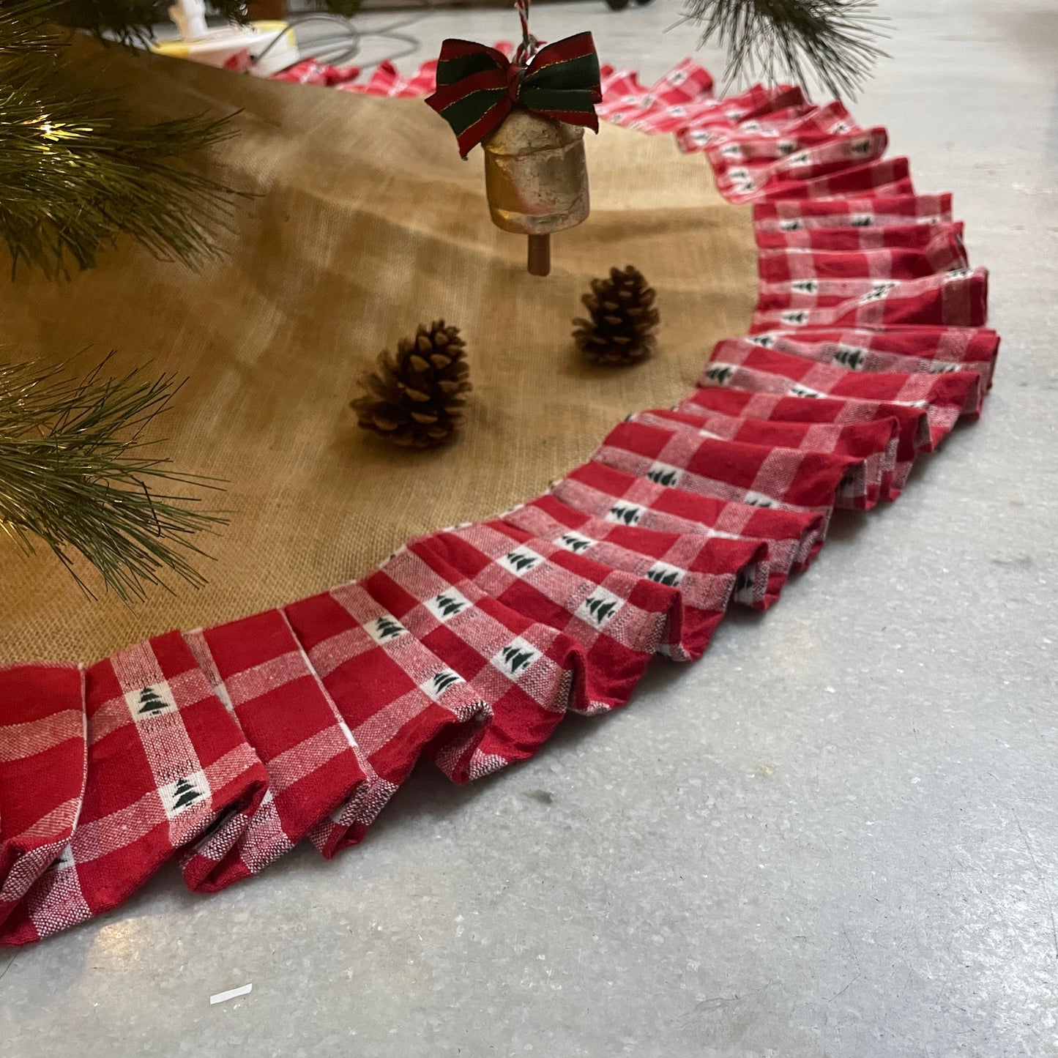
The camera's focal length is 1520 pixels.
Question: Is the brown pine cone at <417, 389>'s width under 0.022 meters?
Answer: No

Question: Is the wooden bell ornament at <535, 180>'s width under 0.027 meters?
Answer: No

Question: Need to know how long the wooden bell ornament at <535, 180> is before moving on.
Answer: 0.070 meters

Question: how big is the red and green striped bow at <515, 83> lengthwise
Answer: 0.072 meters

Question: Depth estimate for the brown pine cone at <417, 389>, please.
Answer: 0.738 meters

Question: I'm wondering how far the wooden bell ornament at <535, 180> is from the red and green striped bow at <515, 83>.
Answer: 0.041 meters

